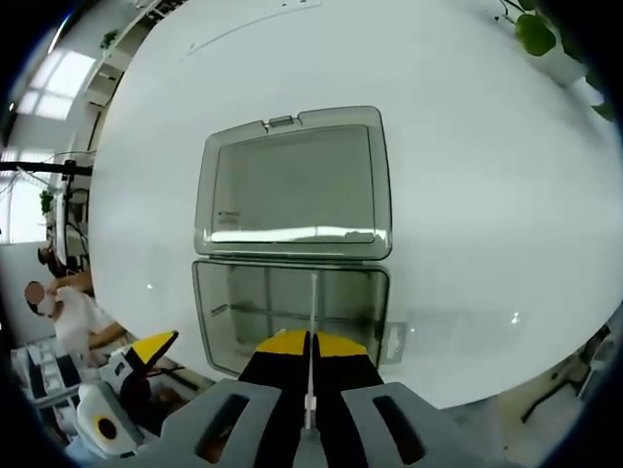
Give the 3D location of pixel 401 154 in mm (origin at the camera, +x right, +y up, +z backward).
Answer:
(78, 69, -160)

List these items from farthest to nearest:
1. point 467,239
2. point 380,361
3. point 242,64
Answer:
point 242,64, point 467,239, point 380,361

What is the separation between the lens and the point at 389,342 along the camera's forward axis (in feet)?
0.404

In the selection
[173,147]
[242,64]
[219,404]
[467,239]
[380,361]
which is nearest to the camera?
[219,404]

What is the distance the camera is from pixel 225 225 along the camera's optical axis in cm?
17.1

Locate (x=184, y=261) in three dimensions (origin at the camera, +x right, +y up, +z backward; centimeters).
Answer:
(-15.7, -3.3, -22.3)

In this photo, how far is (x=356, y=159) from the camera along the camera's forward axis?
0.477ft

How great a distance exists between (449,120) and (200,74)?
346 mm

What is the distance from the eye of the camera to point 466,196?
0.476 ft

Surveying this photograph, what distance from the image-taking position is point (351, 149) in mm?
146

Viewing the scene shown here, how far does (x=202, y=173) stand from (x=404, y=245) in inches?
7.62

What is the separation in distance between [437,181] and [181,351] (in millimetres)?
392

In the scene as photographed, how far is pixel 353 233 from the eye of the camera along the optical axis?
0.143 meters

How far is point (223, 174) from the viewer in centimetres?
17.4

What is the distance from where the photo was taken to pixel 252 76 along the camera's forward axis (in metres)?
0.196

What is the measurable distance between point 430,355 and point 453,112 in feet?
0.788

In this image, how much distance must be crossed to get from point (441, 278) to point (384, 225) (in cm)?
8.0

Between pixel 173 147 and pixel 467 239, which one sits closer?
pixel 467 239

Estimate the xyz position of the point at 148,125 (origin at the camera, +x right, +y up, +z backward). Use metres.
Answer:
(-0.297, 0.200, -0.254)

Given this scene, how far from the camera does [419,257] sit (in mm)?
159

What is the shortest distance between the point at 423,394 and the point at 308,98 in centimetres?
33.9

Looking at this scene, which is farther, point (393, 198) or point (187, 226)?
point (187, 226)

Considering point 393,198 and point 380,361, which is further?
point 393,198
